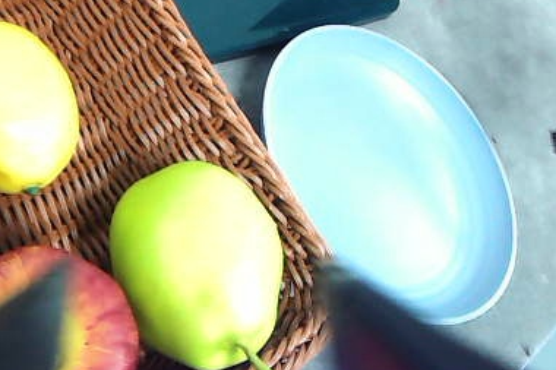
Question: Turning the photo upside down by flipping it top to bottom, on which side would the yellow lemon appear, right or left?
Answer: left

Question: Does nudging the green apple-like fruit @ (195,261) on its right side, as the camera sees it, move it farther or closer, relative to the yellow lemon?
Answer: closer

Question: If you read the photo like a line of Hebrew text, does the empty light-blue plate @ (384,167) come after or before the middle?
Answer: before

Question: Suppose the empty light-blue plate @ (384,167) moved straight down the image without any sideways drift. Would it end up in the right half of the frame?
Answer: yes

